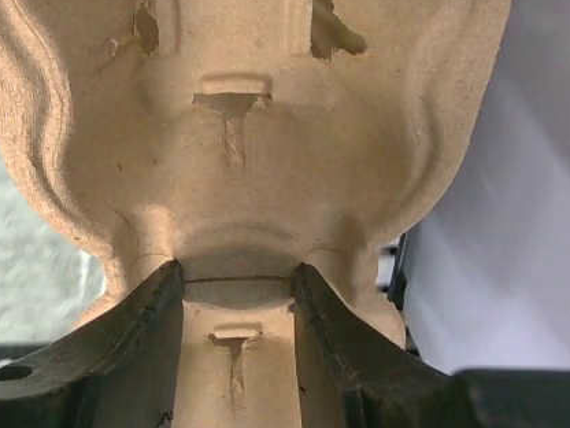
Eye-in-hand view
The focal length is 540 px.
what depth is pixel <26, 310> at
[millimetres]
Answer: Approx. 290 mm
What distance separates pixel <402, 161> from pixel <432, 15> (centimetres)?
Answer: Approx. 3.5 cm
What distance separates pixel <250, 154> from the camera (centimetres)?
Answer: Approx. 14.1 cm
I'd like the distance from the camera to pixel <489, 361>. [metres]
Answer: Approx. 0.277 m
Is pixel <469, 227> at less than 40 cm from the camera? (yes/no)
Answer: Yes
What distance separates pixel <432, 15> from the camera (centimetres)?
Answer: Approx. 10.9 cm
